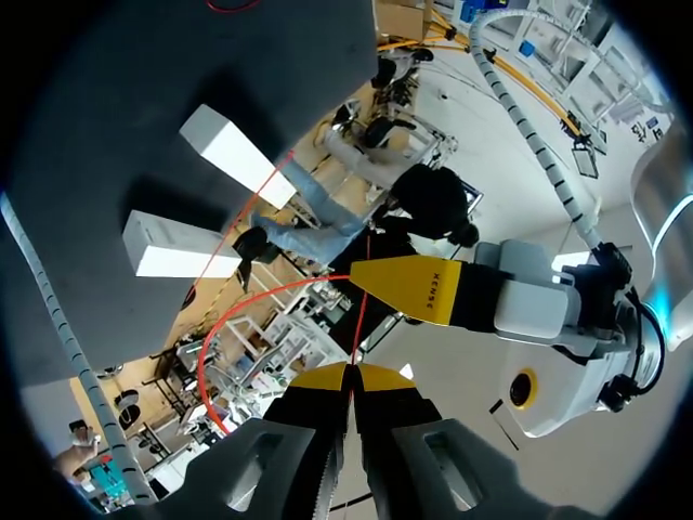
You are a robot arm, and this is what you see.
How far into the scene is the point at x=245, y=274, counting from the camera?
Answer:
around 4.1 ft
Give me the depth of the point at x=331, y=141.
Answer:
around 5.9 ft
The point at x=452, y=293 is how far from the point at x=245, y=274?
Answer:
around 4.4 ft
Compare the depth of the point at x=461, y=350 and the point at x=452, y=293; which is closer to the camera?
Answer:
the point at x=452, y=293
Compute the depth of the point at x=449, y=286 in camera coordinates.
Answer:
around 0.3 ft
